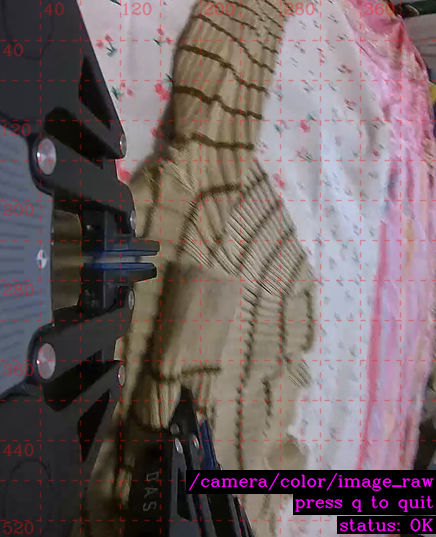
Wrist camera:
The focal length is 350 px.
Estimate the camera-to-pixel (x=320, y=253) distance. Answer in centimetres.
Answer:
33.1 centimetres.
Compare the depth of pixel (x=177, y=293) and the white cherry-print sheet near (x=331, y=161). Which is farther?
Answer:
The white cherry-print sheet near (x=331, y=161).
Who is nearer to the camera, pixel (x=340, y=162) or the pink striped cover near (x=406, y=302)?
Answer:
Pixel (x=340, y=162).
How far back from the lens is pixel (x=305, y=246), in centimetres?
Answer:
30.7 centimetres.
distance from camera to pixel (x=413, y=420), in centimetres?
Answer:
76.4 centimetres.
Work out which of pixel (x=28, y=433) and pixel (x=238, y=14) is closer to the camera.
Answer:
Pixel (x=28, y=433).
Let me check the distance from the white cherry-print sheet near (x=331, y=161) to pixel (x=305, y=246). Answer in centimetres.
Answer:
10.2 centimetres.
